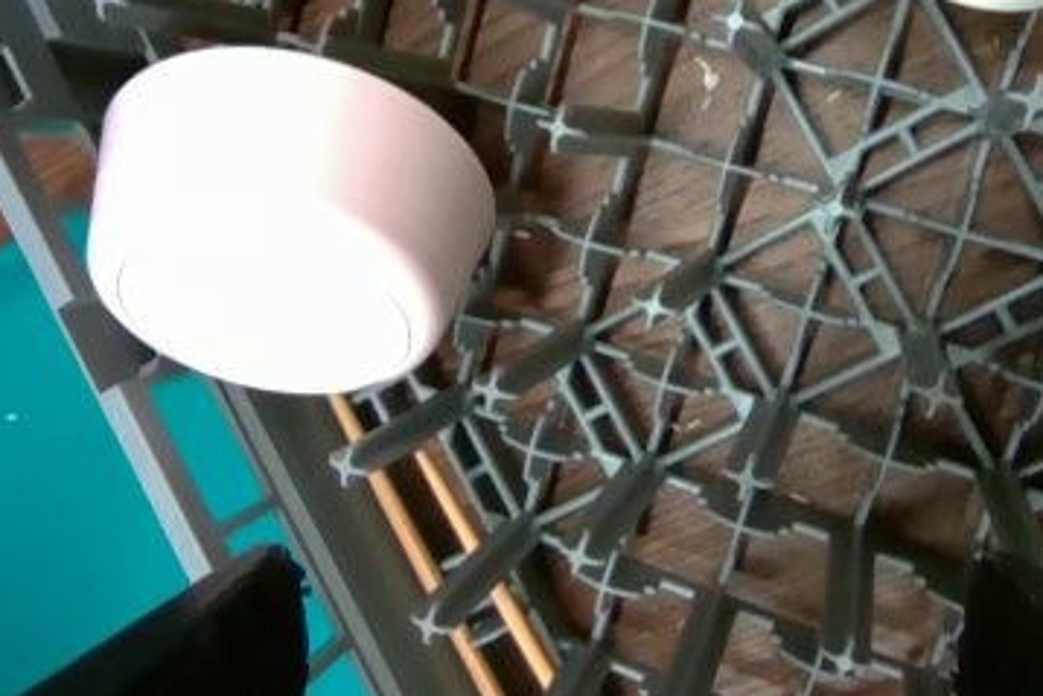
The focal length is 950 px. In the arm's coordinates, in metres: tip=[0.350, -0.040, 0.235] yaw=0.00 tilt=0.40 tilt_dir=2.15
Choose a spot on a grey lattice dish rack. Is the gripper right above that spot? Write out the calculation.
Grey lattice dish rack: at (875, 286)
Where the gripper would land: (789, 292)
Error right in the picture ≈ 0.028 m
Error up in the picture ≈ 0.003 m
Picture right, in the arm's axes = (cos(yaw), sin(yaw)) = (cos(0.00), sin(0.00)) = (1.000, 0.000)
Picture up, in the arm's axes = (-sin(yaw), cos(yaw)) = (0.000, 1.000)
Move = error right × picture right + error up × picture up = 0.028 × (1.000, 0.000) + 0.003 × (0.000, 1.000) = (0.028, 0.003) m
Target = tip + move = (0.350, -0.040) + (0.028, 0.003) = (0.378, -0.037) m
Distance to move = √(0.028² + 0.003²) = 0.028 m
Lined up (within 0.02 m)? 0.028 ≥ 0.02, so no
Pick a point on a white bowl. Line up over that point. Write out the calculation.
White bowl: at (289, 211)
Where the gripper would land: (789, 292)
Error right in the picture ≈ -0.118 m
Error up in the picture ≈ 0.031 m
Picture right, in the arm's axes = (cos(yaw), sin(yaw)) = (cos(0.00), sin(0.00)) = (1.000, 0.000)
Picture up, in the arm's axes = (-sin(yaw), cos(yaw)) = (0.000, 1.000)
Move = error right × picture right + error up × picture up = -0.118 × (1.000, 0.000) + 0.031 × (0.000, 1.000) = (-0.118, 0.031) m
Target = tip + move = (0.350, -0.040) + (-0.118, 0.031) = (0.232, -0.009) m
Distance to move = √((-0.118)² + 0.031²) = 0.122 m
Already lined up (within 0.02 m)? 0.122 ≥ 0.02, so no
